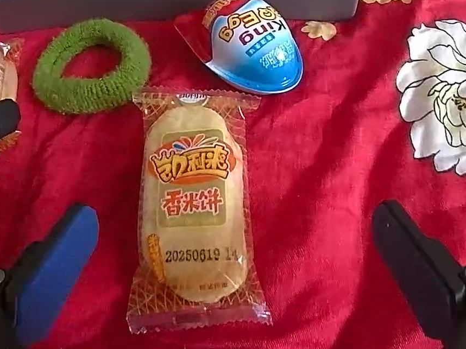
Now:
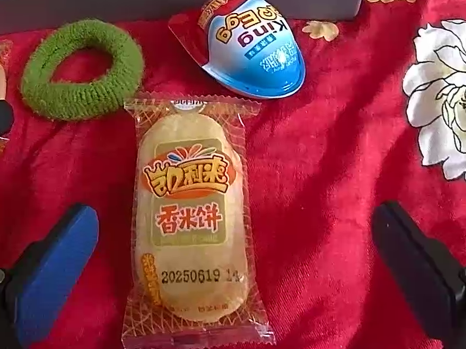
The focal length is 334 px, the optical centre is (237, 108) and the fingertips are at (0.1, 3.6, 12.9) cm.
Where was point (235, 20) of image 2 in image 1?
[237, 20]
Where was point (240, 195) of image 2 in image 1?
[240, 182]
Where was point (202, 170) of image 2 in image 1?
[204, 158]
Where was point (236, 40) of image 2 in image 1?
[237, 39]
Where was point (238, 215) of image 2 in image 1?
[237, 199]
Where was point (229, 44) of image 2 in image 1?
[231, 42]
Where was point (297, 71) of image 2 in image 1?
[295, 68]
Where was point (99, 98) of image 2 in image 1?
[108, 92]
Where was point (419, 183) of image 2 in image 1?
[411, 175]
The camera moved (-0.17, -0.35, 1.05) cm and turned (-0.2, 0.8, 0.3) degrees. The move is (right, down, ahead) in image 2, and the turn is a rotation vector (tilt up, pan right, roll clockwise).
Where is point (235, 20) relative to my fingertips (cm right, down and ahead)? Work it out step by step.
Same point in image 1: (237, 20)
Lens distortion: small
With the camera's turn undone = (237, 20) rotated by (0.2, -0.8, -0.3) degrees = (232, 19)
Parallax in x = 232 - 235 = -3 px, too small to triangulate
Estimated depth ≈ 15.1 cm
Right of the camera = (x - centre x) * depth / focal length = (235 - 237) * 15.1 / 334 = -0.1 cm
Down from the camera = (y - centre y) * depth / focal length = (20 - 108) * 15.1 / 334 = -4.0 cm
From the fingertips = (right, down, depth) - fingertips = (-0.1, -4.0, 15.1) - (0.1, 3.6, 12.9) = (-0.2, -7.6, 2.2) cm
Between the fingers? no
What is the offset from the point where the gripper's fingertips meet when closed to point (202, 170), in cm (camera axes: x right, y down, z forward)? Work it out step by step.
Same point in image 1: (204, 158)
Lens distortion: small
With the camera's turn undone = (204, 158) rotated by (0.2, -0.8, -0.3) degrees = (200, 157)
Parallax in y = 157 - 170 = -13 px
Pixels from centre = 157 - 108 = 49 px
Depth = (focal length * move down - pixels from centre * move ahead) / parallax = (334 * (-0.35) - 49 * 1.05) / (-13) = (-116.9 - 51.45) / (-13) = -168.35 / (-13) = 12.9 cm
Right of the camera = (x - centre x) * depth / focal length = (202 - 237) * 12.9 / 334 = -1.4 cm
Down from the camera = (y - centre y) * depth / focal length = (170 - 108) * 12.9 / 334 = 2.4 cm
From the fingertips = (right, down, depth) - fingertips = (-1.4, 2.4, 12.9) - (0.1, 3.6, 12.9) = (-1.5, -1.2, 0.0) cm
Between the fingers? maybe
